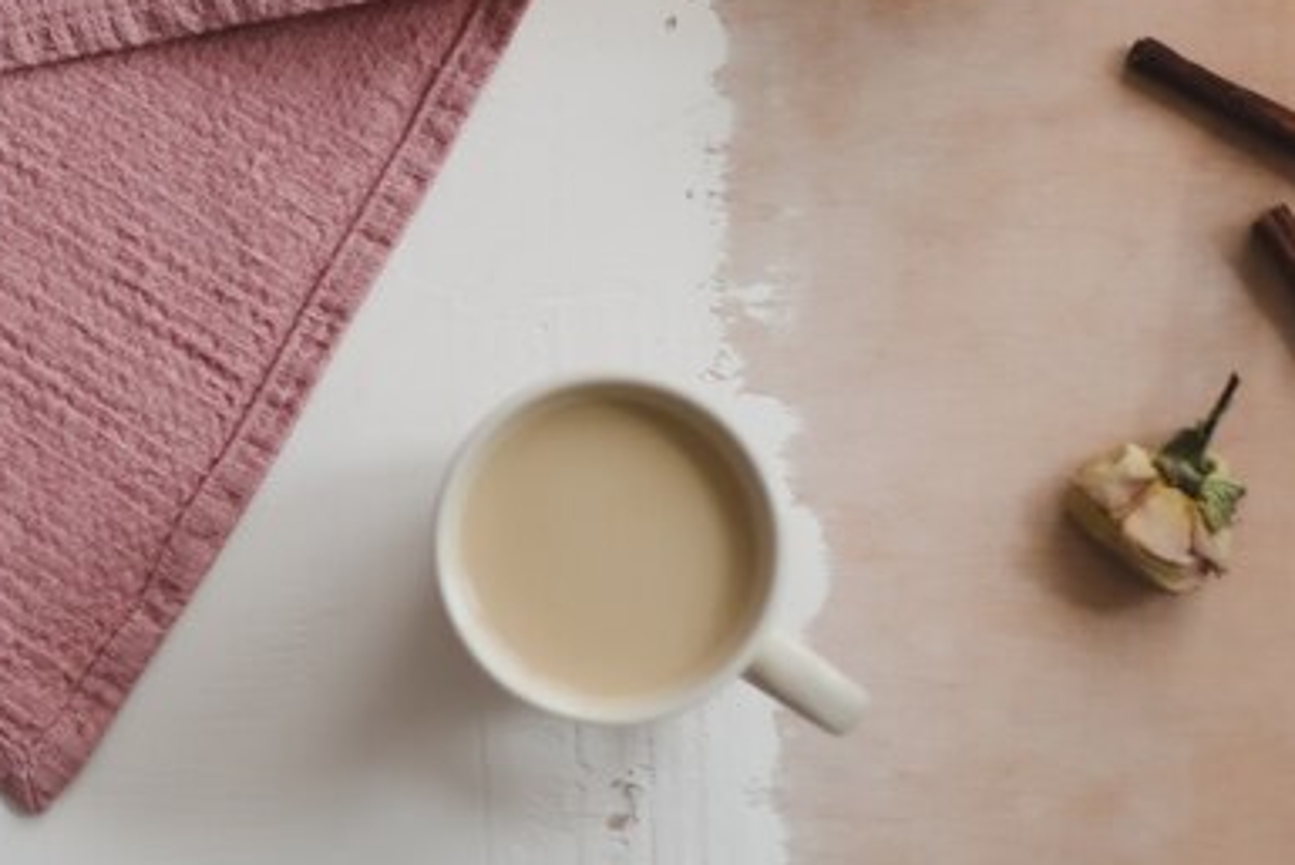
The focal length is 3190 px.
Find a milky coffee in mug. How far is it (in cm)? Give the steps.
Pixel: (623, 557)
Edges: (462, 452), (859, 711)
Size in the image = √((859 − 462)² + (711 − 452)²) = 474 px
Actual size ≈ 11.3 cm
Distance from the camera = focal length × actual size / size in the image = 3190 × 11.3 / 474 = 76.0 cm
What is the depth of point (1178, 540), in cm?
78.6
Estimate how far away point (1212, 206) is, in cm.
80.5
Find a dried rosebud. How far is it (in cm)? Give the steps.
Pixel: (1162, 503)
Edges: (1088, 533), (1229, 476)
Size in the image = √((1229 − 1088)² + (533 − 476)²) = 152 px
Actual size ≈ 3.8 cm
Distance from the camera = focal length × actual size / size in the image = 3190 × 3.8 / 152 = 79.8 cm
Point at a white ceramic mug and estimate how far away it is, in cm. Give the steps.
Pixel: (765, 607)
Edges: (452, 466), (866, 695)
Size in the image = √((866 − 452)² + (695 − 466)²) = 473 px
Actual size ≈ 11.1 cm
Distance from the camera = focal length × actual size / size in the image = 3190 × 11.1 / 473 = 74.9 cm
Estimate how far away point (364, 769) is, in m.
0.795
